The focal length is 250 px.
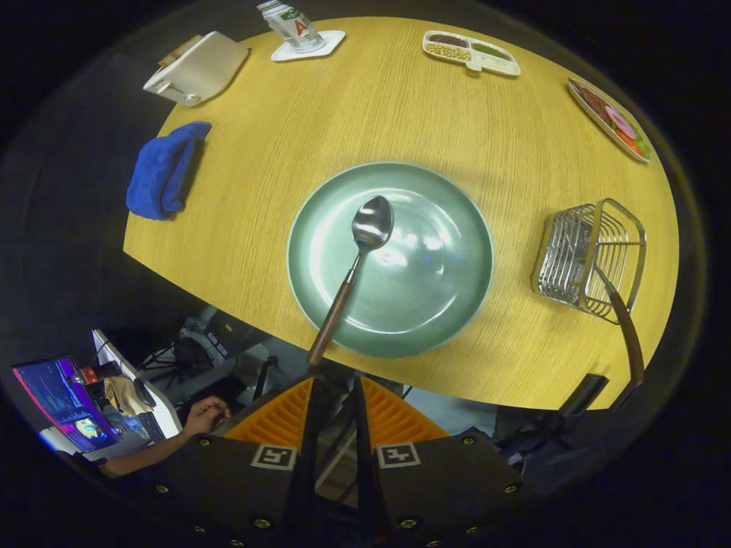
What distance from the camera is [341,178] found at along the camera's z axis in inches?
9.49

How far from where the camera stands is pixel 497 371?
9.43 inches

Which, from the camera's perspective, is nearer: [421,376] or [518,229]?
[518,229]

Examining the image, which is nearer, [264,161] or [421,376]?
[421,376]

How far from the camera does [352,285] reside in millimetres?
250

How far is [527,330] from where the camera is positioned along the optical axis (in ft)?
0.762

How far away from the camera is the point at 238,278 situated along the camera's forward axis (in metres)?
0.306

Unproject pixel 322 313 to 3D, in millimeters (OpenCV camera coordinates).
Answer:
(-45, 48, 259)

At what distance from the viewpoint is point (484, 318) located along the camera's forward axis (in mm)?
242

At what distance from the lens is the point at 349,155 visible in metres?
0.266

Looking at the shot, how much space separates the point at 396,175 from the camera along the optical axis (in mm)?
239

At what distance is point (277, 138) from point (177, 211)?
0.771 feet

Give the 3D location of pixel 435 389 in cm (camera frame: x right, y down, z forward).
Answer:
(8.6, 15.3, 25.6)

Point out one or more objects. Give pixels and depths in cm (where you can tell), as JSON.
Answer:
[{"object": "spoon", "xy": [353, 266], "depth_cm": 25.2}, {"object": "wire cutlery holder", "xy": [589, 259]}, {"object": "yellow table", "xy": [304, 129], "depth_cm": 27.6}, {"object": "fork", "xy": [627, 327]}, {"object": "green plate", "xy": [456, 304], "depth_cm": 23.7}]

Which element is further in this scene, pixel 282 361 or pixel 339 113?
pixel 282 361

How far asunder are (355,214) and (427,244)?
8.2cm

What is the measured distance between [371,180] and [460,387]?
0.283 metres

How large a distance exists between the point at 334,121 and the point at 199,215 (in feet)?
0.856
